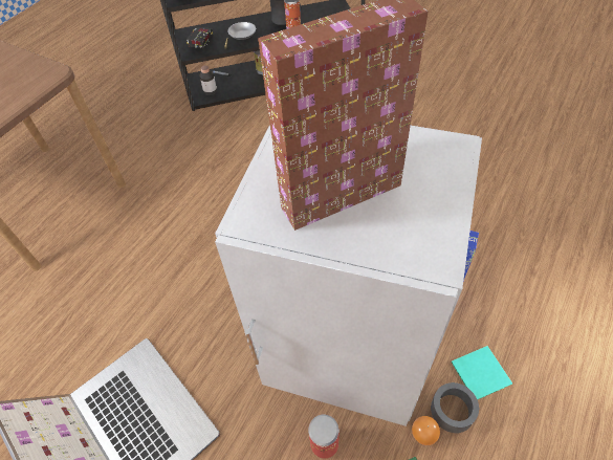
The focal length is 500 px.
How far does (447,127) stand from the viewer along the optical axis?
5.956 feet

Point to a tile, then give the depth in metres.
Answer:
(481,372), 1.266 metres

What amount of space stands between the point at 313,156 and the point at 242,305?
1.229ft

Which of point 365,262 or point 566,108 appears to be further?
point 566,108

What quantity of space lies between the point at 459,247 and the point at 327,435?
0.566 metres

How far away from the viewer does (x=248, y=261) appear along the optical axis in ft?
2.592

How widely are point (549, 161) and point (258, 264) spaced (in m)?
1.306

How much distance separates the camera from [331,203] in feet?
2.524

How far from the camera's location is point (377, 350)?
0.911 meters

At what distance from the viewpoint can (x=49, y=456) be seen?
107.8 centimetres

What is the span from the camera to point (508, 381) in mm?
1249

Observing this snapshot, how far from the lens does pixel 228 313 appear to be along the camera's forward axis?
1.404 metres

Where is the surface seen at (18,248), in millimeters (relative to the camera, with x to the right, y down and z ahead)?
(-824, 54, 1428)

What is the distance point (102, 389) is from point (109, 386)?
1.9 centimetres

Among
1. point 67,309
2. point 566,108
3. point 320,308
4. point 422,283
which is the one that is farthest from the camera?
point 566,108

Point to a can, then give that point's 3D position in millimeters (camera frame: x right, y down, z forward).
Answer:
(324, 436), at (38, 444, 1082)

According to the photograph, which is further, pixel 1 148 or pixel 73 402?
pixel 1 148

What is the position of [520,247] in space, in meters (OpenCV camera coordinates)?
(0.637, 0.053, 1.491)

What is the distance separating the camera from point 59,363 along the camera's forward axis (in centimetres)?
134.0

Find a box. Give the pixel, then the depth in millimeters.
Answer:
(342,105), 625 millimeters
